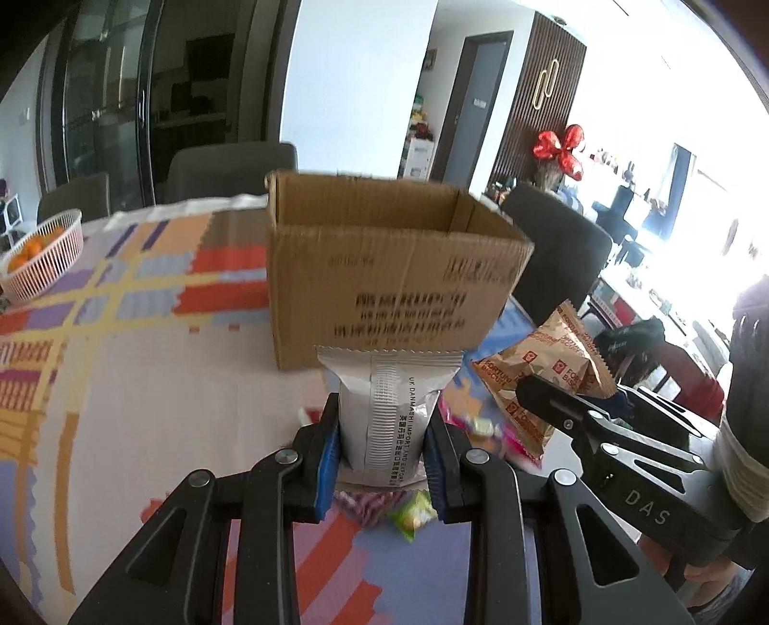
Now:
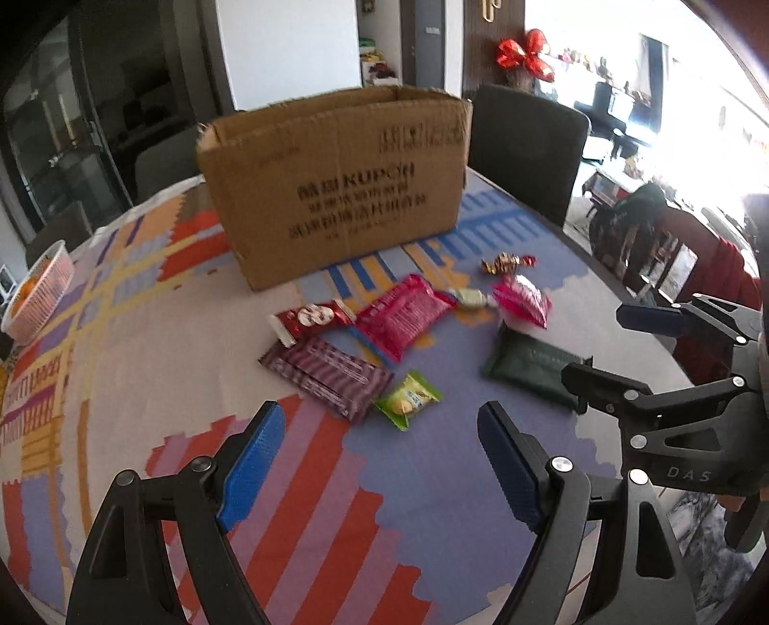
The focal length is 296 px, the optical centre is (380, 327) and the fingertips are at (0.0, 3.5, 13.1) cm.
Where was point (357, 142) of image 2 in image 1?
[427, 267]
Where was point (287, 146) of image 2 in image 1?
[363, 255]
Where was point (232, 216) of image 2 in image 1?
[285, 299]
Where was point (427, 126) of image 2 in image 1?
[491, 262]
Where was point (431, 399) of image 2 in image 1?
[435, 517]
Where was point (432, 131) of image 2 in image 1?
[493, 267]
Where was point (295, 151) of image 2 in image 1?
[368, 262]
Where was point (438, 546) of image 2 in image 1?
out of view
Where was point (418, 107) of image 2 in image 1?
[490, 245]
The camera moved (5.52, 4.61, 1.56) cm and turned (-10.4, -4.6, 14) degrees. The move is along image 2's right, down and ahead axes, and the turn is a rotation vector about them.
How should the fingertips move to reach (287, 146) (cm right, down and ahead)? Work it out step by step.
Match in image 1: (363, 255)
Lens distortion: too large to triangulate
Depth: about 17.8 cm
Right of the camera: about -6.8 cm
Down from the camera: about -13.1 cm
From the fingertips = (right, down, depth) - fingertips = (-6.8, -13.1, 17.8) - (0.0, 3.5, 13.1) = (-6.8, -16.6, 4.7) cm
Between the fingers? no
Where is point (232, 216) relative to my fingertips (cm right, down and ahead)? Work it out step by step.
Match in image 1: (285, 299)
Lens distortion: too large to triangulate
Depth: about 20.1 cm
Right of the camera: about -11.8 cm
Down from the camera: about -8.8 cm
From the fingertips = (right, down, depth) - fingertips = (-11.8, -8.8, 20.1) - (0.0, 3.5, 13.1) = (-11.8, -12.3, 7.0) cm
Between the fingers? no
